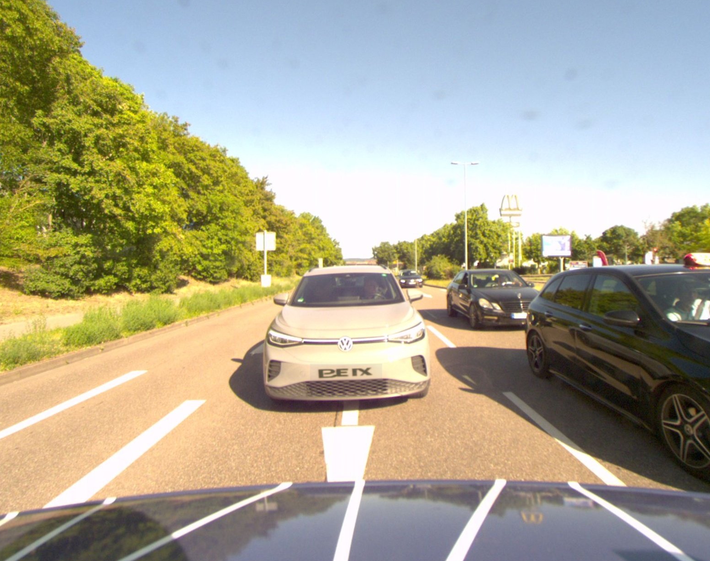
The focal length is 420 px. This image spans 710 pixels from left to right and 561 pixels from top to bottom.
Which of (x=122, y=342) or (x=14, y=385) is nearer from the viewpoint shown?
(x=14, y=385)

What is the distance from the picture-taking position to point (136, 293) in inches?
784

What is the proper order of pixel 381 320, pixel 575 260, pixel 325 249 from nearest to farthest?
pixel 381 320
pixel 575 260
pixel 325 249

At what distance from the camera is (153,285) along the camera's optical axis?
20113 mm

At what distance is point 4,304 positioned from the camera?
42.8 ft

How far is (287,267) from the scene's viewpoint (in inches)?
2328

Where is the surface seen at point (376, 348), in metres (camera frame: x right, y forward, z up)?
(0.21, 4.25, -0.69)

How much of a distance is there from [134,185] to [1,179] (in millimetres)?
7235

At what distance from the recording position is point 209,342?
1045 cm

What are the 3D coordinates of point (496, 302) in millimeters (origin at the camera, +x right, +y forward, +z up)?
(3313, 9733, -510)

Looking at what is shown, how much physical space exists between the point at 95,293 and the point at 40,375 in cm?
1166

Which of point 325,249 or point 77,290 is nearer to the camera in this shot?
point 77,290

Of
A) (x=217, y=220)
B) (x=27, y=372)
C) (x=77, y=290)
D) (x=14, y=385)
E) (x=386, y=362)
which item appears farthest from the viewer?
(x=217, y=220)

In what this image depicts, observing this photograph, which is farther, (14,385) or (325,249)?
(325,249)

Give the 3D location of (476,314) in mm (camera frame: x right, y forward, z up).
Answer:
(2850, 9698, -785)

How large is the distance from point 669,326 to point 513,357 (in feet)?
10.7

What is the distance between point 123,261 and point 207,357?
39.6ft

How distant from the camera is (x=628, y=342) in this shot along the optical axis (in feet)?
11.4

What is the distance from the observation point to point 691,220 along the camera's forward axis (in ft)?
207

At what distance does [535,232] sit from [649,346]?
81555 millimetres

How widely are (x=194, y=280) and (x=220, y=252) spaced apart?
2.77 m

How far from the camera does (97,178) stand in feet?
46.0

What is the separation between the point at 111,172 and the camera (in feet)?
44.8
